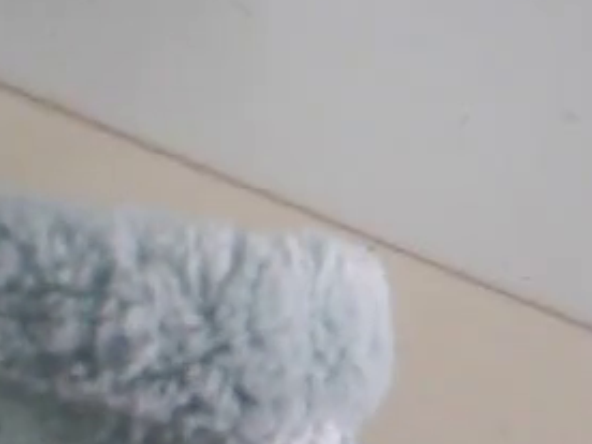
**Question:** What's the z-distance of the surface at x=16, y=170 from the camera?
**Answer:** 15.3 inches.

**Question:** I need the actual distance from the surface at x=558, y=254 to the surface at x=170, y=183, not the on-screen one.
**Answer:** 5.9 inches.

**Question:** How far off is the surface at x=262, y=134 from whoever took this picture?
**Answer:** 14.9 inches.

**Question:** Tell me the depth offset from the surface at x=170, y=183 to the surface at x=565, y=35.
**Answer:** -3.6 inches.

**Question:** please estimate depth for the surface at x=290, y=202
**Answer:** 16.4 inches.

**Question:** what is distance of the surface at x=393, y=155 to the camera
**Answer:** 14.5 inches.

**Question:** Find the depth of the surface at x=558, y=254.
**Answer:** 15.5 inches.

